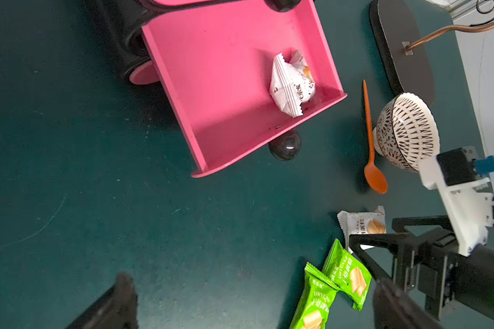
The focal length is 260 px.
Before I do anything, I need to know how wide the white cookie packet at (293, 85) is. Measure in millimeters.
43 mm

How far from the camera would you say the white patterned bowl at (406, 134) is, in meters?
0.430 m

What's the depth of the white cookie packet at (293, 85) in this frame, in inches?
9.1 in

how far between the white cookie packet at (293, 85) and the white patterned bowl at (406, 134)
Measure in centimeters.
29.2 cm

